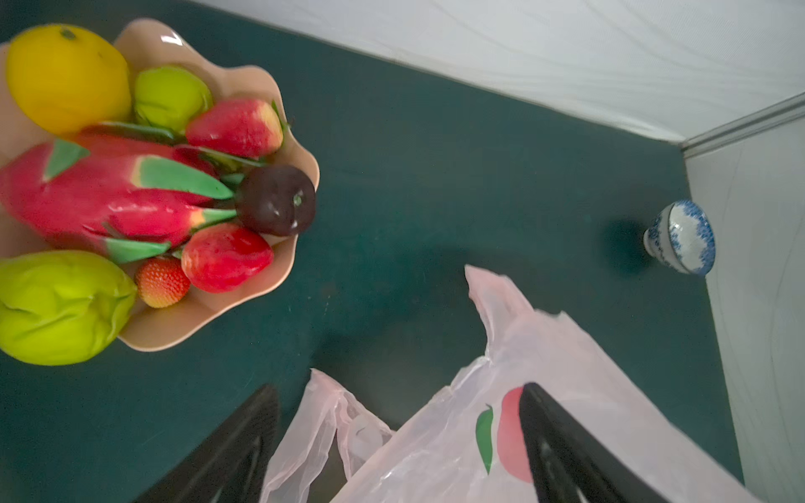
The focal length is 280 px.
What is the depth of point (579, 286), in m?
0.436
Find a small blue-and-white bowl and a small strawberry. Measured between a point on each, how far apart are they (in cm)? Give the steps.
Small blue-and-white bowl: pixel (681, 237), depth ≈ 45.6 cm
Small strawberry: pixel (160, 281), depth ≈ 21.9 cm
Gap in the image plane ≈ 64.5 cm
Depth gap = 45.6 - 21.9 = 23.7 cm
Total distance = √(gap in the image plane² + depth gap²) = √(64.5² + 23.7²) = 68.7 cm
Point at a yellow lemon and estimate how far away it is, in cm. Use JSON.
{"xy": [65, 79], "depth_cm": 18.0}
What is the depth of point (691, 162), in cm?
58.2
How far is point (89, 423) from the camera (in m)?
0.238
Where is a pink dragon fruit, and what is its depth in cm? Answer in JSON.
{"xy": [99, 192], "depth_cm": 18.7}
